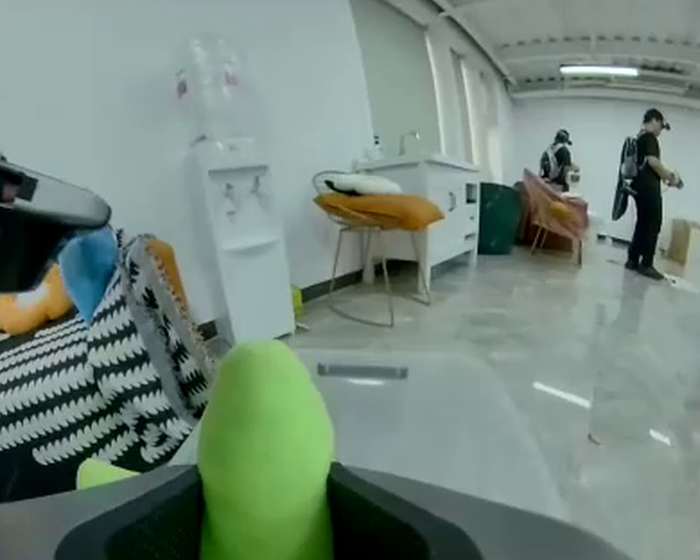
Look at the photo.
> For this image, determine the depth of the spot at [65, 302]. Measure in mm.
About 523 millimetres.
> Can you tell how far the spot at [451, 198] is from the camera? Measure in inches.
About 71.1 inches.
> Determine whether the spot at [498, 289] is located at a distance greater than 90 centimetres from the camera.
Yes.
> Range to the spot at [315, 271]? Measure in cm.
About 164.2 centimetres.
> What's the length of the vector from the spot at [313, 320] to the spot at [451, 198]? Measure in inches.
About 46.9 inches.
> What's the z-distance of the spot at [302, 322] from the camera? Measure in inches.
About 53.4 inches.
